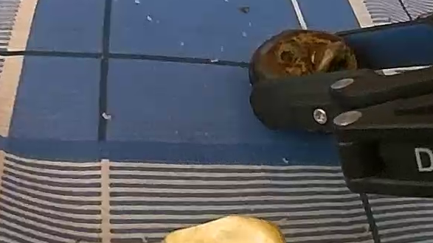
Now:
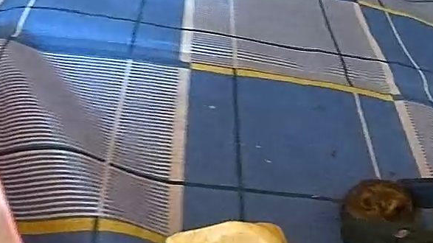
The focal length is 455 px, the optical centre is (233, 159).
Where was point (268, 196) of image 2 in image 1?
[145, 62]
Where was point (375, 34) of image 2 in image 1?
out of view
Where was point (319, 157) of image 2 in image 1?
[224, 14]
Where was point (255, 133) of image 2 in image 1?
out of view
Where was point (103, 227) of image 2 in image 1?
out of view
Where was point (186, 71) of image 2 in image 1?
out of view
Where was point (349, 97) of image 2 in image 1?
out of view
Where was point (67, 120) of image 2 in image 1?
out of view
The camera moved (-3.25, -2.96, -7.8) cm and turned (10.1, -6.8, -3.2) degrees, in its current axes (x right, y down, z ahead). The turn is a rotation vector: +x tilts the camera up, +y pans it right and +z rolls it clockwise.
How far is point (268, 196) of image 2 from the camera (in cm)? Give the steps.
Match in image 1: (145, 62)
Lens distortion: small
Without the rotation = (145, 62) rotated by (-10.1, 6.8, 3.2) degrees = (205, 141)
Disparity in x = 205 - 268 = -63 px
Pixels from centre = 205 - 233 = -28 px
Depth = (focal length * move right - pixels from centre * move ahead) / disparity = (455 * (-3.25) - (-28) * (-7.8)) / (-63) = (-1478.75 - 218.4) / (-63) = -1697.15 / (-63) = 26.9 cm
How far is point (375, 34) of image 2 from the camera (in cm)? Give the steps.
Match in image 1: out of view, so can't triangulate
Estimated depth: about 41.5 cm
